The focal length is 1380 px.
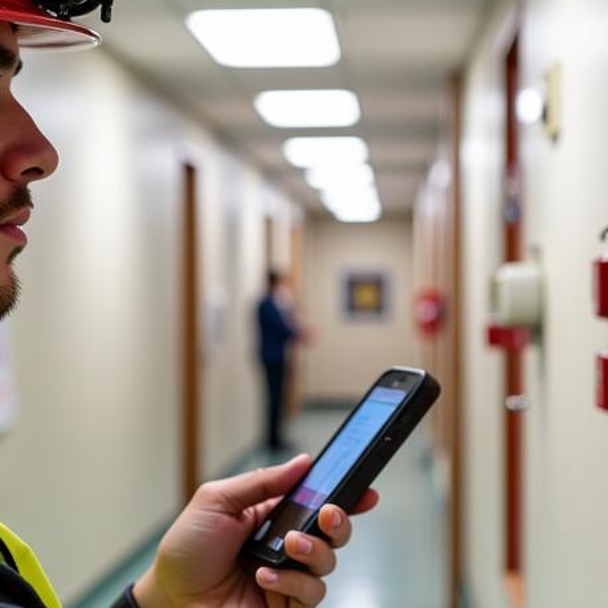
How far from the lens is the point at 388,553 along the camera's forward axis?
293 inches

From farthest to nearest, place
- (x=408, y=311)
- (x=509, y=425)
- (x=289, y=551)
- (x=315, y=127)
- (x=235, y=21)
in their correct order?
1. (x=408, y=311)
2. (x=315, y=127)
3. (x=235, y=21)
4. (x=509, y=425)
5. (x=289, y=551)

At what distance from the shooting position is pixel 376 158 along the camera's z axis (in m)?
11.1

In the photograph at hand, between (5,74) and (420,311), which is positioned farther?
(420,311)

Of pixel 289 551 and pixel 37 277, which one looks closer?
pixel 289 551

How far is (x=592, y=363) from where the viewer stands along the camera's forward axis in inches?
107

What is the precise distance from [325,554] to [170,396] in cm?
685

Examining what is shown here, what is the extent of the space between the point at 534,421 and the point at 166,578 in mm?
2406

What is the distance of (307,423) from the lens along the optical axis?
51.2 feet

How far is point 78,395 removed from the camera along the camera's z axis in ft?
19.2

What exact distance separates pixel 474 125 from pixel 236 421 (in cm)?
535

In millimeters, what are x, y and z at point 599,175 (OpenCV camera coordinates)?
(553, -238, 2655)

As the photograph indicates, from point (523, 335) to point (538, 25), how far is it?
0.89m

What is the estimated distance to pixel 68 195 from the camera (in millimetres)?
5577

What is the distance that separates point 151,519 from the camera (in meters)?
7.44

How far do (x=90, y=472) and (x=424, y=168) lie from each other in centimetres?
667

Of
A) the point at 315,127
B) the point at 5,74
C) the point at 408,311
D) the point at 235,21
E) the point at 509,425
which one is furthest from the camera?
the point at 408,311

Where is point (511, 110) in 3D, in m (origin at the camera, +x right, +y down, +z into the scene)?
(0.70, -0.65, 4.78)

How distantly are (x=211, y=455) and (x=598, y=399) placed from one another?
7.46 m

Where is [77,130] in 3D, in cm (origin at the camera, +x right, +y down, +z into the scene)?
(-93, -71, 567)

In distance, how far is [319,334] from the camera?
1819 centimetres

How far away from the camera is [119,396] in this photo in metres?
6.68

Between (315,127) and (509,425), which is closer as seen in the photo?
(509,425)
